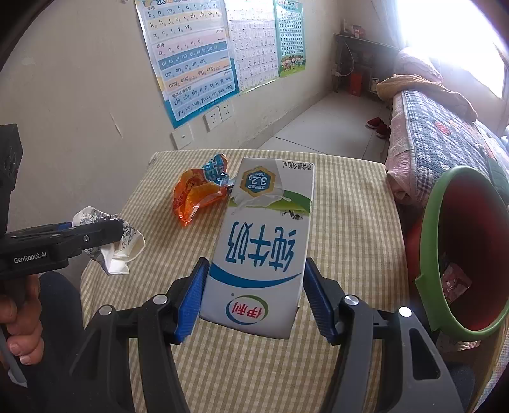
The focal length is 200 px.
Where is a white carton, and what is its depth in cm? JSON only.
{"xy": [253, 286], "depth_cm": 9.5}
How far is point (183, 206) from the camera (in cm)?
29.3
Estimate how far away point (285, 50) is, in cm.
89.5
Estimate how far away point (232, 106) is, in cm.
83.8
